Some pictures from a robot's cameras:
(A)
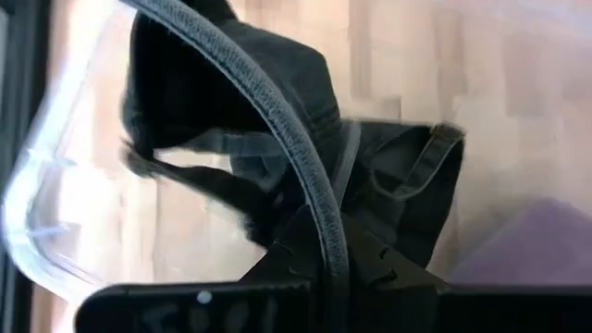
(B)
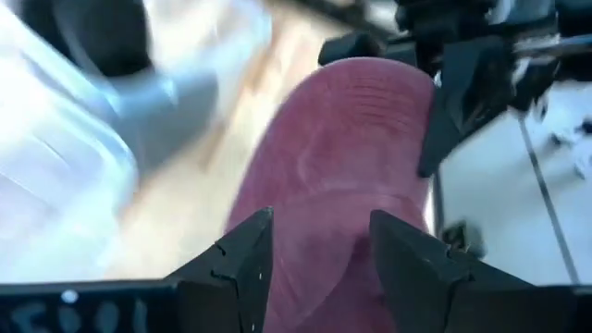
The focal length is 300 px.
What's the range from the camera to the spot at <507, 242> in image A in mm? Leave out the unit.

275

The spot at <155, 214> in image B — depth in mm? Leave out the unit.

325

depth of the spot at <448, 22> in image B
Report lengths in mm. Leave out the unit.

198

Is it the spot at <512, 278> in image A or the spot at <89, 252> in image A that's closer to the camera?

spot at <512, 278> in image A

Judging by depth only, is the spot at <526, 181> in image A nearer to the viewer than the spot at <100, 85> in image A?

yes

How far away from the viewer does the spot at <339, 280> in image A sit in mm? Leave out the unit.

71

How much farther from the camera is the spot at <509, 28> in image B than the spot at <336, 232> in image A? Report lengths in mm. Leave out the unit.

107

